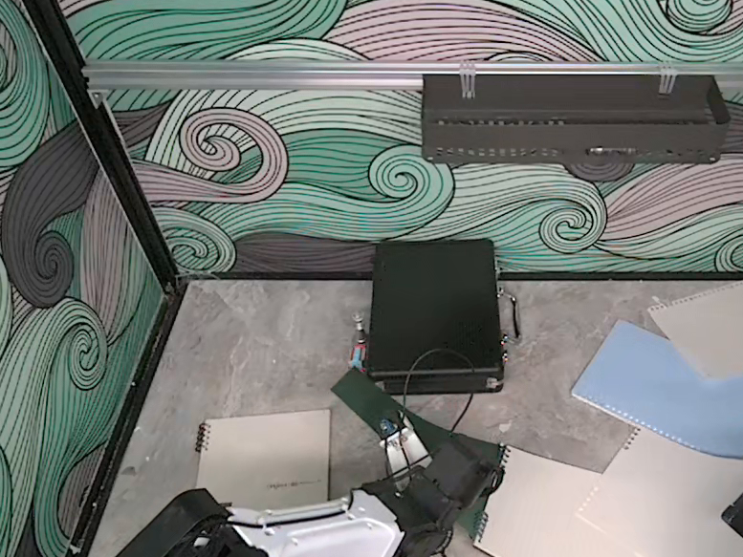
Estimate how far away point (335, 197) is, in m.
1.177
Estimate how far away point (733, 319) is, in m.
1.198
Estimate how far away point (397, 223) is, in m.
1.175
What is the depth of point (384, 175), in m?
1.134
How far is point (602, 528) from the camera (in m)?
0.946
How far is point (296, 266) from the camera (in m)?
1.266
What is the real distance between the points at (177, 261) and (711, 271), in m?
0.973
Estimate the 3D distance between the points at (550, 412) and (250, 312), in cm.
54.0
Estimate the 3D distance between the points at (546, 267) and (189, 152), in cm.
62.8
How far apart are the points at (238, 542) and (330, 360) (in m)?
0.637
